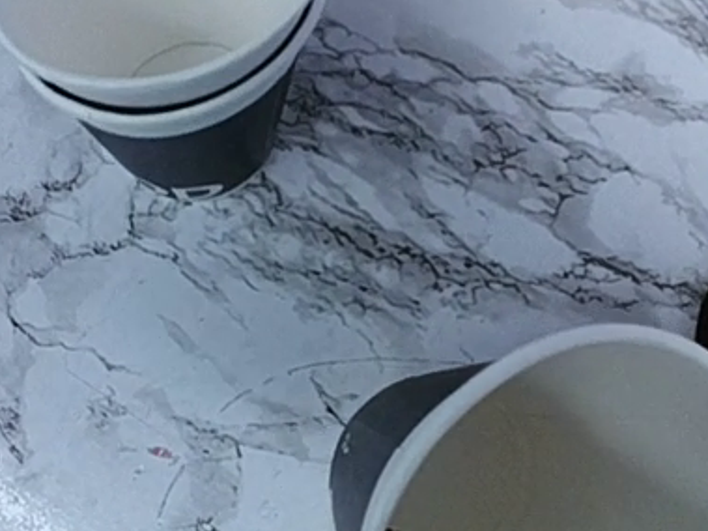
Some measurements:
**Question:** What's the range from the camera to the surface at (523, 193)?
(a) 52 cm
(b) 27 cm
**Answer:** (b)

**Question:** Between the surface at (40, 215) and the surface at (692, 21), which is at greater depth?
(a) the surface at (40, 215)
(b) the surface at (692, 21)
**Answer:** (b)

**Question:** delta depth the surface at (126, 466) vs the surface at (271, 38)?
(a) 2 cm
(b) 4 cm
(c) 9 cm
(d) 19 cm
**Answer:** (c)

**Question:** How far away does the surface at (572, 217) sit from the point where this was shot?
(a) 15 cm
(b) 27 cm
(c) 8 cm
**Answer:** (b)

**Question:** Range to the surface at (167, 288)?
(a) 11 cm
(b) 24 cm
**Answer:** (b)

